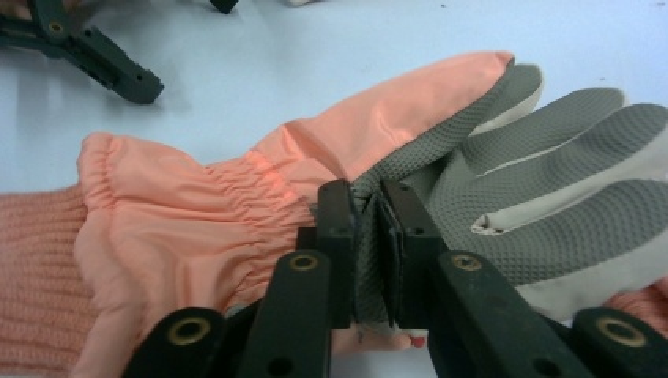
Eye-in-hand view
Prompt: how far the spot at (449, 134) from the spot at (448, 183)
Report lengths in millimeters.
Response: 18

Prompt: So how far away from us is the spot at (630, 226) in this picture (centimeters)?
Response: 8.7

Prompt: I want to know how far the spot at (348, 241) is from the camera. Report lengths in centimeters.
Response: 7.7

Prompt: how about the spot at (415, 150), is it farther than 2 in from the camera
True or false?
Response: True.

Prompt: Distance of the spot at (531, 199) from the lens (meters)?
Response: 0.108

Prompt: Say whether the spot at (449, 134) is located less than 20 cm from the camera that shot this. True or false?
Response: True.

